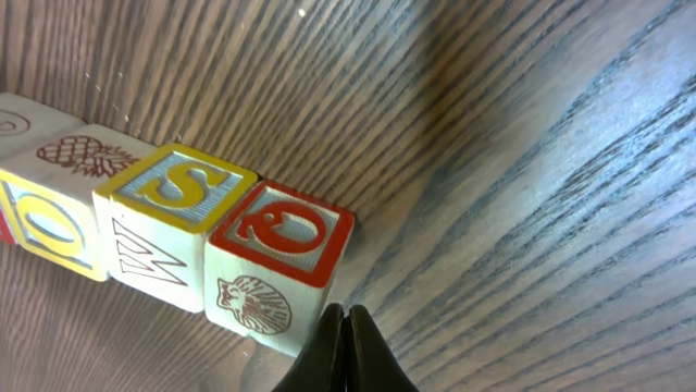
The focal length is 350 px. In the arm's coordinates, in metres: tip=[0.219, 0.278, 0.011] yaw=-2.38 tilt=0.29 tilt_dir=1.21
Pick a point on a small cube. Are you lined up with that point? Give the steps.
Small cube: at (276, 244)
Going straight down, the gripper lands at: (362, 269)
Error right in the picture ≈ -0.017 m
Error up in the picture ≈ 0.024 m
Picture right, in the arm's axes = (cos(yaw), sin(yaw)) = (cos(-2.38), sin(-2.38)) = (-0.724, -0.690)
Picture up, in the arm's axes = (-sin(yaw), cos(yaw)) = (0.690, -0.724)
Move = error right × picture right + error up × picture up = -0.017 × (-0.724, -0.690) + 0.024 × (0.690, -0.724) = (0.029, -0.006) m
New position = tip + move = (0.219, 0.278) + (0.029, -0.006) = (0.248, 0.272) m
Length of the move = √(0.029² + (-0.006)²) = 0.030 m
Lined up (within 0.02 m)? 0.030 ≥ 0.02, so no
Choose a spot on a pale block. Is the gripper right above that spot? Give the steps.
Pale block: at (51, 175)
Going straight down, the gripper lands at: (362, 269)
Error right in the picture ≈ -0.077 m
Error up in the picture ≈ 0.036 m
Picture right, in the arm's axes = (cos(yaw), sin(yaw)) = (cos(-2.38), sin(-2.38)) = (-0.724, -0.690)
Picture up, in the arm's axes = (-sin(yaw), cos(yaw)) = (0.690, -0.724)
Move = error right × picture right + error up × picture up = -0.077 × (-0.724, -0.690) + 0.036 × (0.690, -0.724) = (0.081, 0.027) m
New position = tip + move = (0.219, 0.278) + (0.081, 0.027) = (0.300, 0.305) m
Length of the move = √(0.081² + 0.027²) = 0.085 m
Lined up (within 0.02 m)? 0.085 ≥ 0.02, so no
